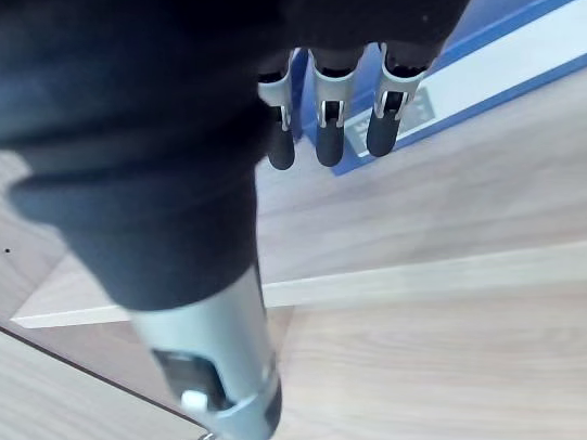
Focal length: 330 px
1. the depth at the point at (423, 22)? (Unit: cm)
~6.7 cm
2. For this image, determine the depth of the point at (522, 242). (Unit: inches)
~3.6 in
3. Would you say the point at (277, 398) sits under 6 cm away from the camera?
no
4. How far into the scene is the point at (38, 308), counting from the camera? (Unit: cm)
~29.9 cm
